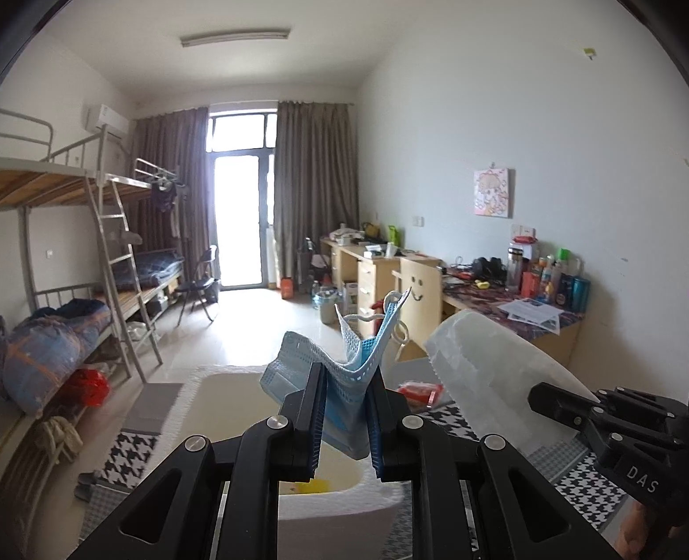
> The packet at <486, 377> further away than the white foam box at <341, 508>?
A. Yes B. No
A.
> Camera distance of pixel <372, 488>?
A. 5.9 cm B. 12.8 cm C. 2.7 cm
B.
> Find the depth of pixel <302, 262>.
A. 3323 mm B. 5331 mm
A.
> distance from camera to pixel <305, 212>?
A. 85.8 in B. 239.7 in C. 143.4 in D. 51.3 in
C.
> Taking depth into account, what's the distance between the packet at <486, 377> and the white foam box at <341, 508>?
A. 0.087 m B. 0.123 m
B.
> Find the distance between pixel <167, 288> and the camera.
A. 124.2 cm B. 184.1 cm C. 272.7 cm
C.
